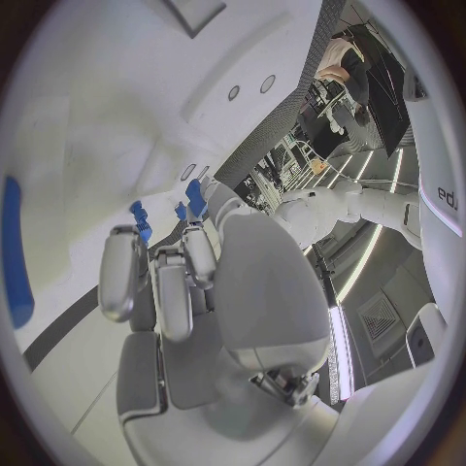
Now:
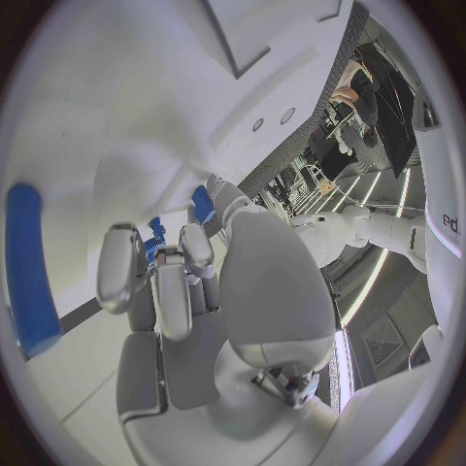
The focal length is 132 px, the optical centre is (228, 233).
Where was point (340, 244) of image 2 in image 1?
[331, 219]
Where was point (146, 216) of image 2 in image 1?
[125, 200]
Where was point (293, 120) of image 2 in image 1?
[275, 90]
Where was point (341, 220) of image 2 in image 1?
[332, 195]
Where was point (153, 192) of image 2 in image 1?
[129, 174]
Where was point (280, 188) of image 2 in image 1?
[271, 168]
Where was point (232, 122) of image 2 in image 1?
[204, 92]
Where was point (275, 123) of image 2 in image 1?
[254, 92]
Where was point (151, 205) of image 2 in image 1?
[129, 188]
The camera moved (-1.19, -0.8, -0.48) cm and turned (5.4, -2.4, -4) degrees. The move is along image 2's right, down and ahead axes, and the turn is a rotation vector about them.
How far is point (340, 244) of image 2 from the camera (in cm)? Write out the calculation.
Match in image 1: (331, 219)
Lens distortion: too large to triangulate
Depth by eye ≈ 25.7 cm
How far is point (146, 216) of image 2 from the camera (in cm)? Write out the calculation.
Match in image 1: (125, 200)
Lens distortion: too large to triangulate
Depth by eye ≈ 10.7 cm
